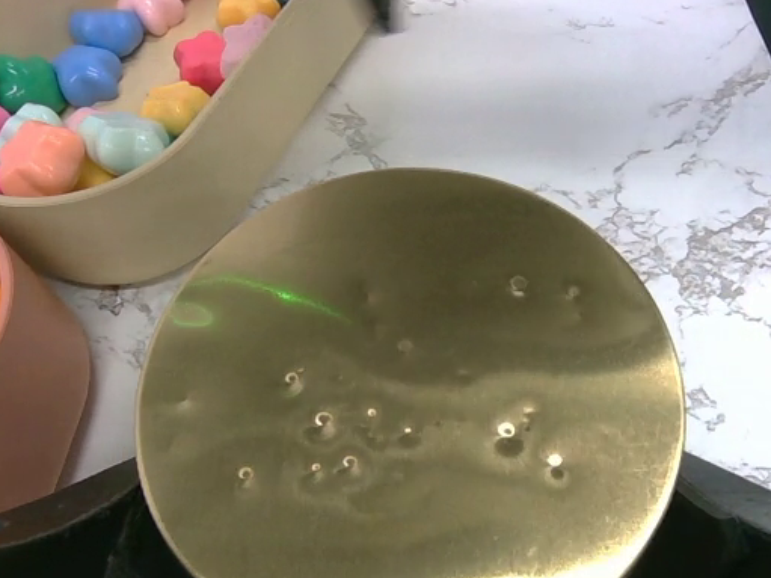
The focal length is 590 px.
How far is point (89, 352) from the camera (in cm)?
16.8
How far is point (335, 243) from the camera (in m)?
0.10
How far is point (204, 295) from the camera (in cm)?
9.4
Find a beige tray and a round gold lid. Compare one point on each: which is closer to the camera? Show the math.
Beige tray: pixel (132, 228), depth ~ 15.2 cm
Round gold lid: pixel (409, 415), depth ~ 8.3 cm
Compare the depths: 8.3 < 15.2
Answer: round gold lid
